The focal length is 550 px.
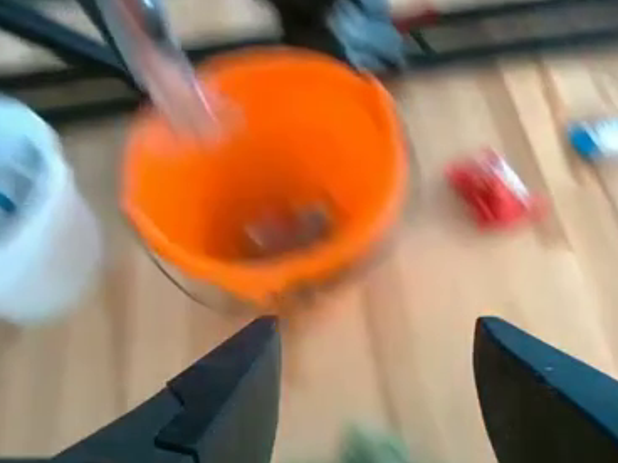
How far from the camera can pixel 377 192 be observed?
356 mm

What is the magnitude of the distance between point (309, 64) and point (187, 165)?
0.352 feet

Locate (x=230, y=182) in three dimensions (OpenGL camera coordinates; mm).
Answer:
(-59, 38, -426)

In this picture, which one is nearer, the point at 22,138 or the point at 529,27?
the point at 22,138

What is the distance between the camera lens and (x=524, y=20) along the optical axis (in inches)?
21.39

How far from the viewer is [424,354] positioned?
0.390 metres

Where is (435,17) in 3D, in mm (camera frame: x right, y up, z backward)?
(129, 216, -553)

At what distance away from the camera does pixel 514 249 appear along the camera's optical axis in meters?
0.425

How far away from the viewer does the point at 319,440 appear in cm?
36.9

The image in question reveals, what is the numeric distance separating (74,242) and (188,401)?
1.228 ft

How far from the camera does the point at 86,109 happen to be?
53.5cm

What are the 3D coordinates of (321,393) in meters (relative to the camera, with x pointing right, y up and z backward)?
(0.009, -0.115, -0.385)

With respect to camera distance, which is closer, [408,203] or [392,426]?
[392,426]

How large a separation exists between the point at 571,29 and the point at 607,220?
0.217m

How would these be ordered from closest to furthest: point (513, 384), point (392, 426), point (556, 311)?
point (513, 384), point (392, 426), point (556, 311)

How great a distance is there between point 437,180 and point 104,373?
1.008ft

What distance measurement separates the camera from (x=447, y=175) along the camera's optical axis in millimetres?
449

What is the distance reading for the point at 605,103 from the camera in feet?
1.602

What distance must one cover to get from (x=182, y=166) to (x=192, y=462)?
0.336m

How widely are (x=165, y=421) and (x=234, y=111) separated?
0.340 meters

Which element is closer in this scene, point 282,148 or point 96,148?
point 282,148

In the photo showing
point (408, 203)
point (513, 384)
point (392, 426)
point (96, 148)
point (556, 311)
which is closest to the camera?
point (513, 384)

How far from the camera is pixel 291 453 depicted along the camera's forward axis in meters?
0.366
